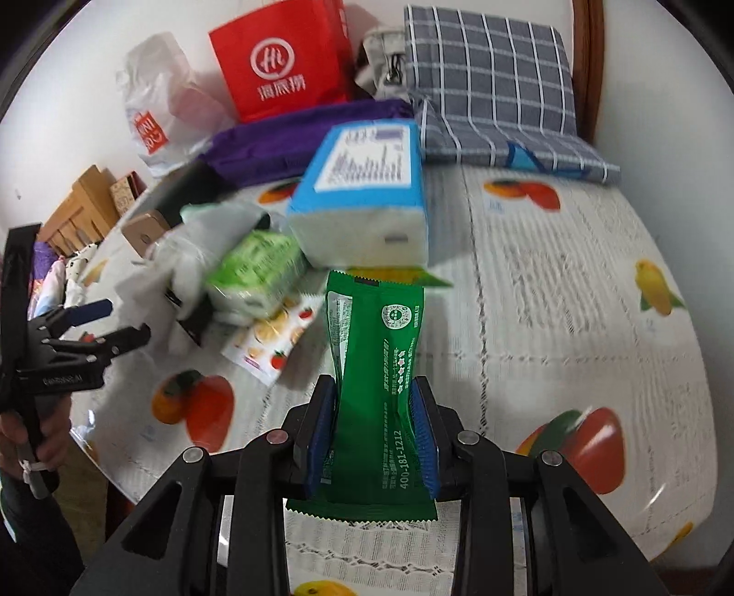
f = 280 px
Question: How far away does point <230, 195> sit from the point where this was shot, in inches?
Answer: 12.4 in

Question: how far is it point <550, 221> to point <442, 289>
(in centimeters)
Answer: 13.8 cm

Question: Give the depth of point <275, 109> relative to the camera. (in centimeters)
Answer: 41.0 cm

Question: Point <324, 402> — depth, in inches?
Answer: 3.7 in

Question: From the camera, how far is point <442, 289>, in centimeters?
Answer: 18.4 cm

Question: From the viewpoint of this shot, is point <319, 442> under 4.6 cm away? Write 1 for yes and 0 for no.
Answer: 0

